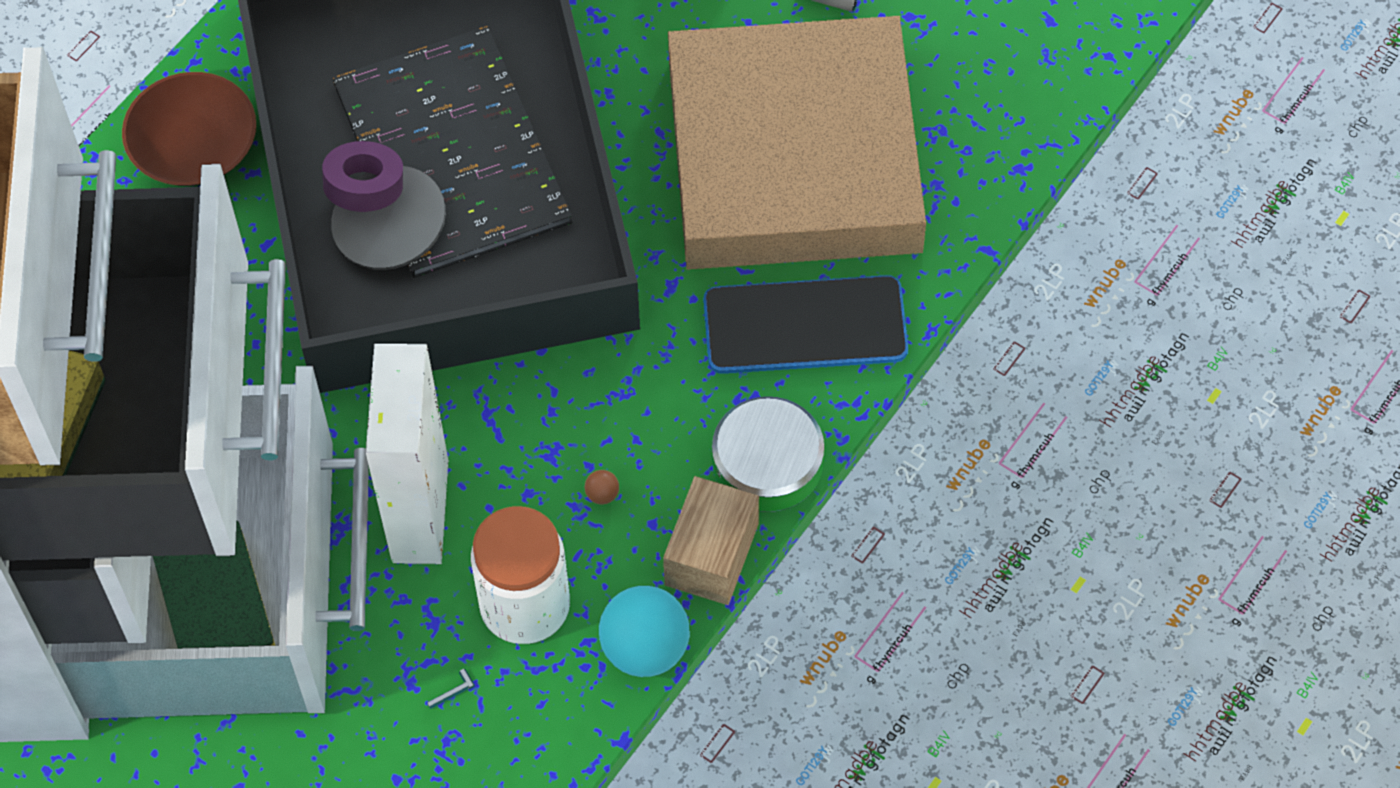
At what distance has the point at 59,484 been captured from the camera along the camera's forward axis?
1.917 metres

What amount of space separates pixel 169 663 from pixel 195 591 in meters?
0.110

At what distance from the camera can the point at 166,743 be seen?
225.7 cm

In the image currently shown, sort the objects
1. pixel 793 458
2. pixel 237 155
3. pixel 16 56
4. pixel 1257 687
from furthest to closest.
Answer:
pixel 16 56
pixel 1257 687
pixel 237 155
pixel 793 458

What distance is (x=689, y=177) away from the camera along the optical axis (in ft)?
7.945

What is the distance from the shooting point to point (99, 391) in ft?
6.752

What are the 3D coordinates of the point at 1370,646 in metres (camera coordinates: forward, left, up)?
(3.227, -0.705, -0.266)

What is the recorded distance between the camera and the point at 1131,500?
3309mm

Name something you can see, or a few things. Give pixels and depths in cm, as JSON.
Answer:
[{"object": "sponge", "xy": [214, 599], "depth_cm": 226.9}, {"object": "hex key", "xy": [454, 691], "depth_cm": 226.8}]

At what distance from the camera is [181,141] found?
2.494 metres

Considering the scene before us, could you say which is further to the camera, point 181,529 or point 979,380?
point 979,380

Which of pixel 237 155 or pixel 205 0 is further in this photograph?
pixel 205 0

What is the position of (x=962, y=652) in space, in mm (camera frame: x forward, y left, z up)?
(3229, -276, -272)

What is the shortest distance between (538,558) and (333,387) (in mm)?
278

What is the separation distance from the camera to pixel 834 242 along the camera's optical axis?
2.417 m

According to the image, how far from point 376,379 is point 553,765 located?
1.031ft

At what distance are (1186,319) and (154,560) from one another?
1486 mm

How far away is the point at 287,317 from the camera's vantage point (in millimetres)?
2422
